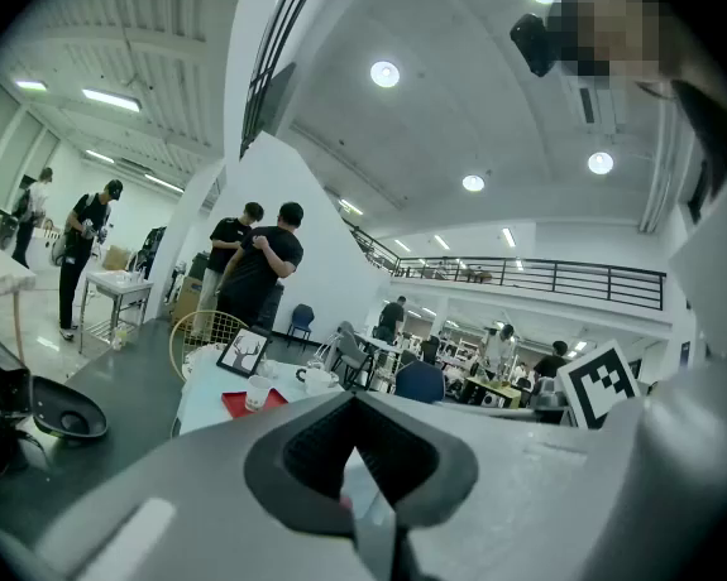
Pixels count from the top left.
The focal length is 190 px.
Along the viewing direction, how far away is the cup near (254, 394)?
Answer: About 43 cm
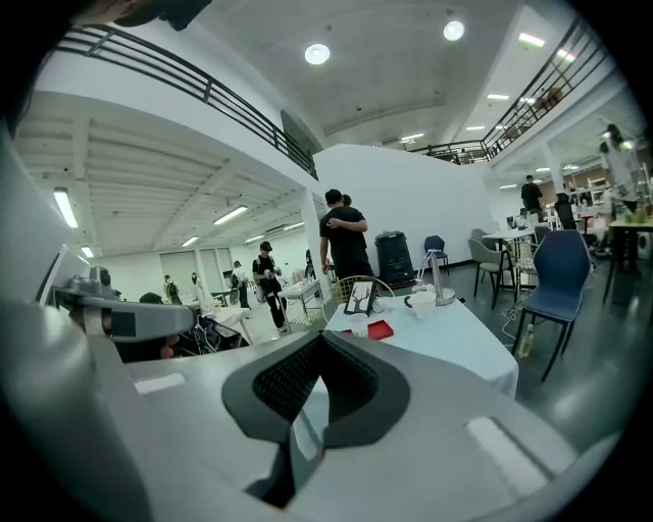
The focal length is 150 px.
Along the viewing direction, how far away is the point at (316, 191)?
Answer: About 347 cm
